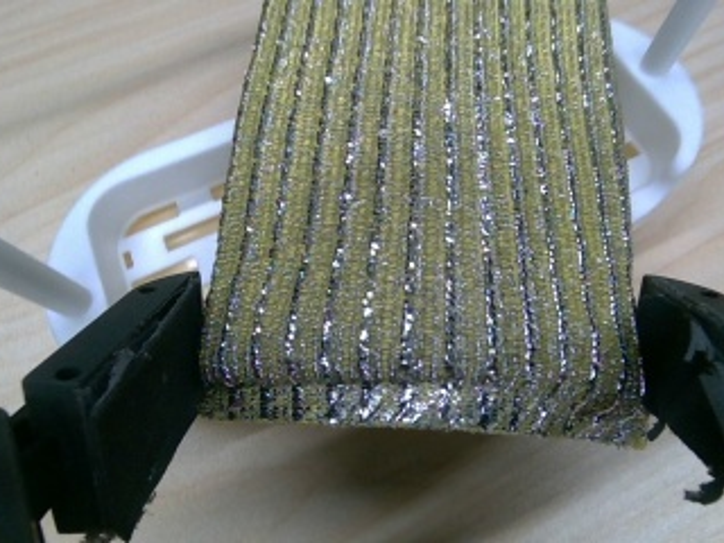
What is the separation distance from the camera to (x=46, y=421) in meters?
0.061

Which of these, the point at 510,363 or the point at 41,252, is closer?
the point at 510,363

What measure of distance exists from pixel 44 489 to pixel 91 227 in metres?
0.075

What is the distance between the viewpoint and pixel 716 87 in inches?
6.10

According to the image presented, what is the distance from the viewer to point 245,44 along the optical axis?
171 millimetres

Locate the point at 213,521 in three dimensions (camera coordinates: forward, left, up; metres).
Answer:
(0.118, 0.036, -0.060)

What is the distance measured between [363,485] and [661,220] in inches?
4.37

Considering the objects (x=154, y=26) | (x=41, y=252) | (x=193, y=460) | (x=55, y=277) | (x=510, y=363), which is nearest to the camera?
(x=510, y=363)

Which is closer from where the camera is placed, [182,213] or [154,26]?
[182,213]

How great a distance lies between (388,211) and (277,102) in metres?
0.032

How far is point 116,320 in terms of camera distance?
76mm

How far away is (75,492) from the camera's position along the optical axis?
0.202ft

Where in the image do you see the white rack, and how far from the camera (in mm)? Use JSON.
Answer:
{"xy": [136, 213], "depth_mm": 133}

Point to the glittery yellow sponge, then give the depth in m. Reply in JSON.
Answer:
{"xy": [419, 213], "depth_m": 0.087}

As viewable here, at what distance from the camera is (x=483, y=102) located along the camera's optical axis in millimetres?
93

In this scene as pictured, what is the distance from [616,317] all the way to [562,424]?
0.020m

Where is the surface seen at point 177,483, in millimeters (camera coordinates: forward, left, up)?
(121, 45, -52)

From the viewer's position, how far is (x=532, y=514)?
0.115 meters

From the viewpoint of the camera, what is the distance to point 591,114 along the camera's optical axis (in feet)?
0.304
